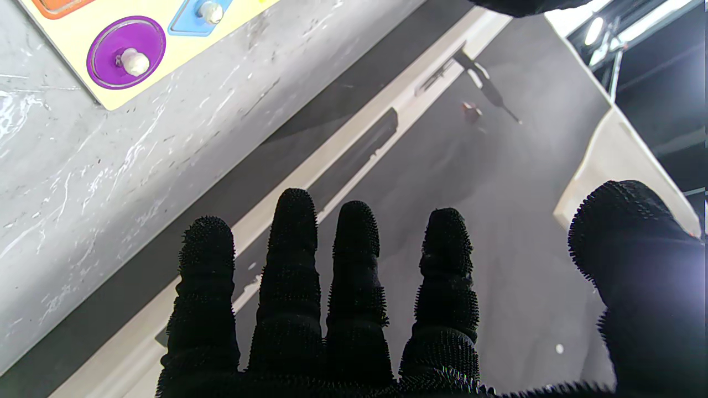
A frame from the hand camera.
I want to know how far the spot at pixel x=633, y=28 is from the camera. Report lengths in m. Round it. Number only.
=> 3.19
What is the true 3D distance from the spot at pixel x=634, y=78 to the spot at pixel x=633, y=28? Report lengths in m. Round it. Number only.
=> 0.53
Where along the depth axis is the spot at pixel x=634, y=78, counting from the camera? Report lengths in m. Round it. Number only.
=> 3.35
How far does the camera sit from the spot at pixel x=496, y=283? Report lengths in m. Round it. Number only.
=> 0.67
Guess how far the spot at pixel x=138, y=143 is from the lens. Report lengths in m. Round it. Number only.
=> 0.25
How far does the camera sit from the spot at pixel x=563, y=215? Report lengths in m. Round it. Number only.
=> 0.79
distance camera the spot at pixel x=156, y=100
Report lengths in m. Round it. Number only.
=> 0.23
